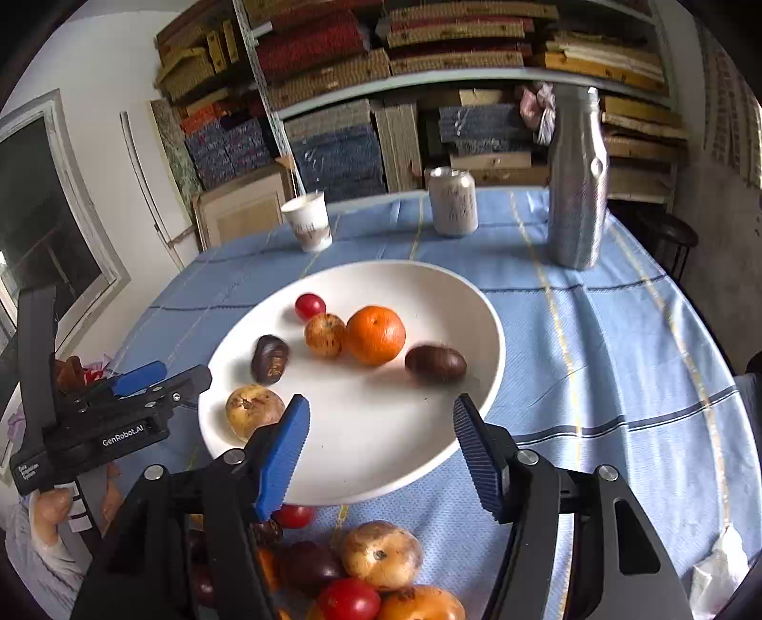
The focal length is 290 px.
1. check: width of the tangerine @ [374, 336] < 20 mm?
No
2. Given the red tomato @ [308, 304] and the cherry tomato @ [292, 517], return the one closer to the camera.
The cherry tomato
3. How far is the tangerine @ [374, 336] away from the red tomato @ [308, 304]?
104 mm
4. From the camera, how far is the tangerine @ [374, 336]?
216 mm
